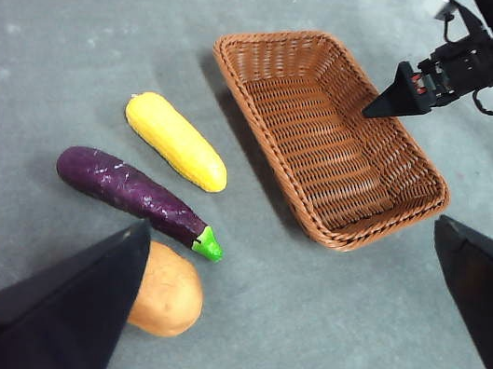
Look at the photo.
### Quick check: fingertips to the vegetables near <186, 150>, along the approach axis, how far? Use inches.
11.1 in in the pointing direction.

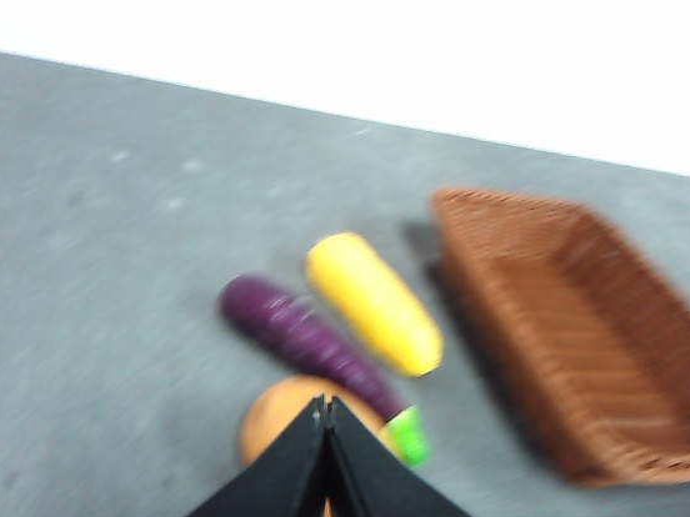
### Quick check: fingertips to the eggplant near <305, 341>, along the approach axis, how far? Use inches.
8.0 in in the pointing direction.

